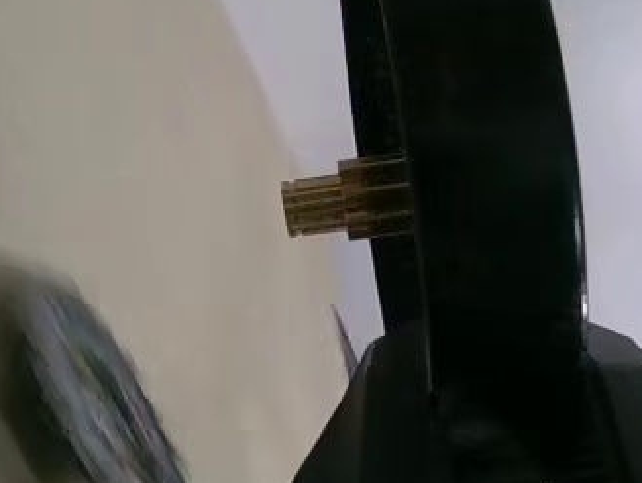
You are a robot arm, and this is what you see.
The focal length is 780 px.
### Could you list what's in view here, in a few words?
large dark part, ridged metal piece, blurry multicoloured object, beige surface, dark gripper

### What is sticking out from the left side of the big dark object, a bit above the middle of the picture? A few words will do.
a stepped, ridged metal piece

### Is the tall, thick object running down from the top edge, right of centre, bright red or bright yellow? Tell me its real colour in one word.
Black

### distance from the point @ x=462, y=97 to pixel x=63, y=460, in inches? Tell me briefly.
Going straight from the point @ x=462, y=97 to pixel x=63, y=460 covers 7.6 in.

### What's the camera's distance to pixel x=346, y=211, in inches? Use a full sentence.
In this image, the depth of pixel x=346, y=211 is roughly 4.0 in.

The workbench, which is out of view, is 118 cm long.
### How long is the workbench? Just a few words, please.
118 cm

